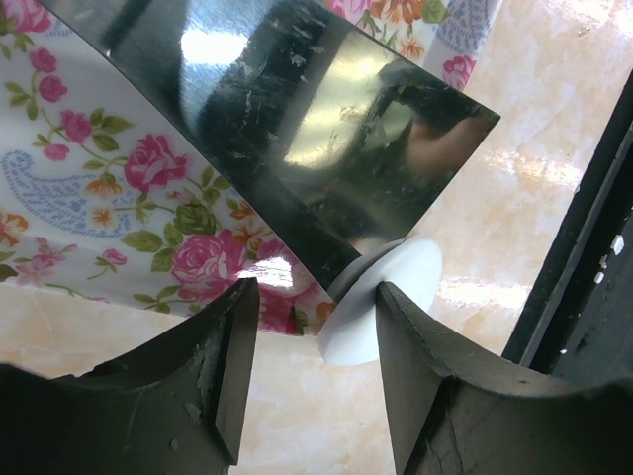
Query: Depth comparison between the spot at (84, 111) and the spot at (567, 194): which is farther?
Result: spot at (567, 194)
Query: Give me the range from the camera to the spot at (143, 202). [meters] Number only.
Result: 0.144
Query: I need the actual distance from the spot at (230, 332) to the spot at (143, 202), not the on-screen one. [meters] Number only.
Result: 0.066
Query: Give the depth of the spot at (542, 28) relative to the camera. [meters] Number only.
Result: 0.163
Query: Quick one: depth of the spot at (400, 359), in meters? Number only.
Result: 0.101
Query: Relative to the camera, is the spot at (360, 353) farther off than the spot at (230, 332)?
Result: yes
